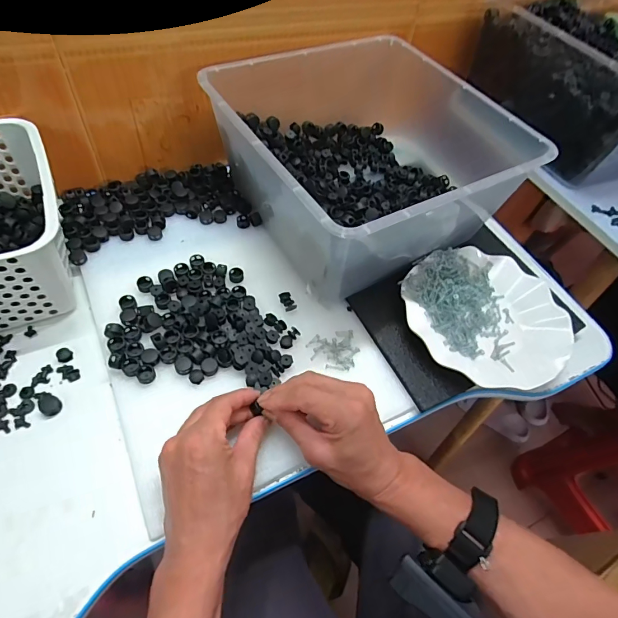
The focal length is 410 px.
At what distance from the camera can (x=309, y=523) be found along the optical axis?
902 millimetres

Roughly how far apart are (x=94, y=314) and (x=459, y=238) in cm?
44.9

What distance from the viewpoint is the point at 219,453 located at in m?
0.306

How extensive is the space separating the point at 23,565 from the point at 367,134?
64.6cm

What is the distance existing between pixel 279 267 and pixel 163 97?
0.845 feet

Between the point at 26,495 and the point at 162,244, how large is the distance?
28.5 cm

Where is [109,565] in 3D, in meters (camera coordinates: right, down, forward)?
(-0.156, 0.201, 0.318)

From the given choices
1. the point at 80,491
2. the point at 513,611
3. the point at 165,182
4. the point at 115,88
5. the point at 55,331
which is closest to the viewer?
the point at 513,611

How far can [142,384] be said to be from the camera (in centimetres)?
39.4

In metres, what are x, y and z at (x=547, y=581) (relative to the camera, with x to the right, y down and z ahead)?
(0.177, 0.202, 0.301)

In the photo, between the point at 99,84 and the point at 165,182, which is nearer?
the point at 99,84

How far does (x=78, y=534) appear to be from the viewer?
12.87 inches

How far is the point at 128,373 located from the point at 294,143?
1.227ft

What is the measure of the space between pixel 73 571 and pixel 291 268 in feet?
1.132

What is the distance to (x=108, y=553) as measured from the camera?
1.054ft

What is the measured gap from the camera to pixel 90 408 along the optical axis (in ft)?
1.254

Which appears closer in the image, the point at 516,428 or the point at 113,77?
the point at 113,77

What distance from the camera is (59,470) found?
0.352 metres

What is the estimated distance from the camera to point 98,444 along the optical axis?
0.366 meters

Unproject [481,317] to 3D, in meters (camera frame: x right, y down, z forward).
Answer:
(0.199, 0.010, 0.468)

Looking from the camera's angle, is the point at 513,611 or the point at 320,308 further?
the point at 320,308

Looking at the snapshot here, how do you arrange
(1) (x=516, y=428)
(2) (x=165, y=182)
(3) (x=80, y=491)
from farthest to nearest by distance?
(1) (x=516, y=428) > (2) (x=165, y=182) > (3) (x=80, y=491)

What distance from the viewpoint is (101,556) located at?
1.049ft
